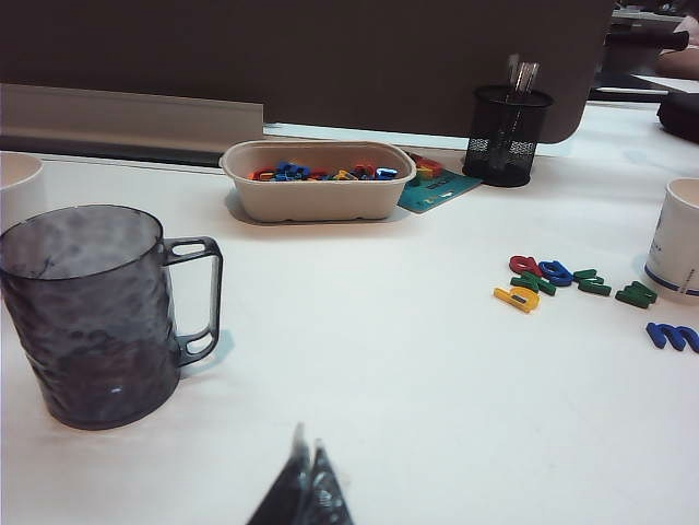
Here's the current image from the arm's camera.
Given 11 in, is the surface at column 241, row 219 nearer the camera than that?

No

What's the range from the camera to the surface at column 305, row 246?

44.4 cm or so.

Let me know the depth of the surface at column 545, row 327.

Looks like 36.6 cm.

